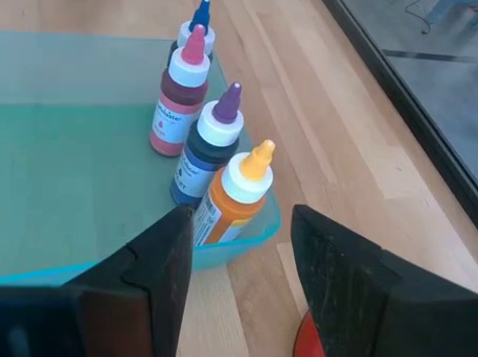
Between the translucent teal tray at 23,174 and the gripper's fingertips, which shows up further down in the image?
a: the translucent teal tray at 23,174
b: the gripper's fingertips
b: the gripper's fingertips

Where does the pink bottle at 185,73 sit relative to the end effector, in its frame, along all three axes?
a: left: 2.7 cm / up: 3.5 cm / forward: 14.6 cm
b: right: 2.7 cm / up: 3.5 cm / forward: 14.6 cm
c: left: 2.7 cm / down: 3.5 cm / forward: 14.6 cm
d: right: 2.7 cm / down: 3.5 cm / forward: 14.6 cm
a: left: 2.7 cm / up: 3.5 cm / forward: 14.6 cm

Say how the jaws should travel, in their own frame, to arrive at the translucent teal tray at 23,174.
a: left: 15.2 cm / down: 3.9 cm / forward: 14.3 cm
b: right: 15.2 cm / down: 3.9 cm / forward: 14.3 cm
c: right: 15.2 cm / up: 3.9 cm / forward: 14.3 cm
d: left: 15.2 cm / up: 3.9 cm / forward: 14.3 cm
a: left: 15.2 cm / down: 3.9 cm / forward: 14.3 cm

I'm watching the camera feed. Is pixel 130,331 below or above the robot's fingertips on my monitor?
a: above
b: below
b: below

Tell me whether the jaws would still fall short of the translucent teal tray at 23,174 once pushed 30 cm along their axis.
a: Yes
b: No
b: No

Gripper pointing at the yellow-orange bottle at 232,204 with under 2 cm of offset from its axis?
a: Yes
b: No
b: No

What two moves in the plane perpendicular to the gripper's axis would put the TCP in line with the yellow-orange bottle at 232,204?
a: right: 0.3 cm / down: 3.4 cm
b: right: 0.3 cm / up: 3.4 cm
a: right: 0.3 cm / down: 3.4 cm

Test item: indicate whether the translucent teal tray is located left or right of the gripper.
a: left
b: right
a: left

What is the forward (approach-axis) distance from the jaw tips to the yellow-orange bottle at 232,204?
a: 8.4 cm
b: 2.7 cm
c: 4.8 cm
a: 8.4 cm

